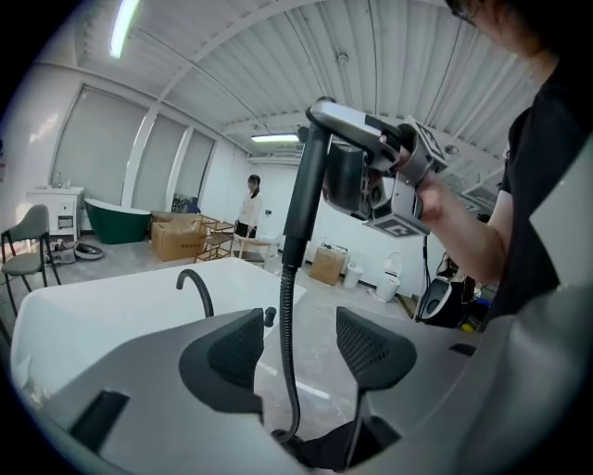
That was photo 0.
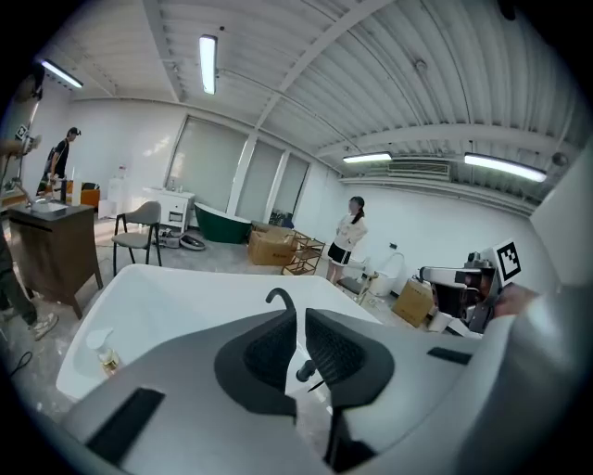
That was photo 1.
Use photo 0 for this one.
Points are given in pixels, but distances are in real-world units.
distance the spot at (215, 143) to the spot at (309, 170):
15 feet
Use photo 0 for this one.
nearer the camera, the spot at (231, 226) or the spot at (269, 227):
The spot at (231, 226)
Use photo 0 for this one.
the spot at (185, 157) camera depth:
8 feet
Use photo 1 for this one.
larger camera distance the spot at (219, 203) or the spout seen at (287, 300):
The spot at (219, 203)
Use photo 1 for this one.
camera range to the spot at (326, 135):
9 feet
